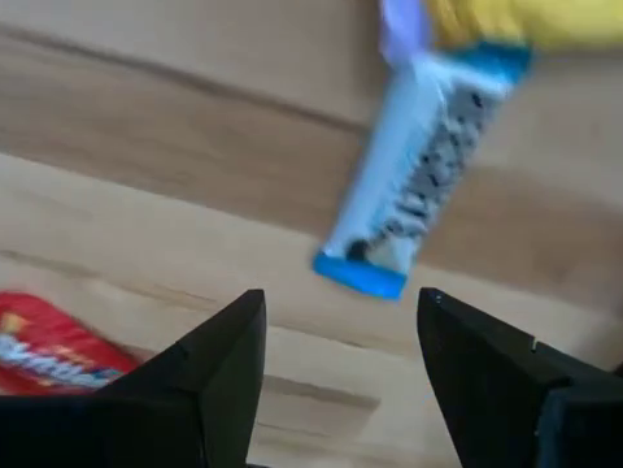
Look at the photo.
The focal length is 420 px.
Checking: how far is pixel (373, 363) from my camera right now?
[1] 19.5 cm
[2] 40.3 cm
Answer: 1
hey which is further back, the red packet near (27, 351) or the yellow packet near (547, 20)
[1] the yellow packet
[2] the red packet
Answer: 2
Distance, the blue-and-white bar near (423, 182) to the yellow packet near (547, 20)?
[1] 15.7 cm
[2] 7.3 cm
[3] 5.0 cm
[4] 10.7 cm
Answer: 3
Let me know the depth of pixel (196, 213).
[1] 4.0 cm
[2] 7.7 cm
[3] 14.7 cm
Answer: 3
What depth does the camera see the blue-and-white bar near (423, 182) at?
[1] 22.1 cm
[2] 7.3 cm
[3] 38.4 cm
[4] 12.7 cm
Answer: 4
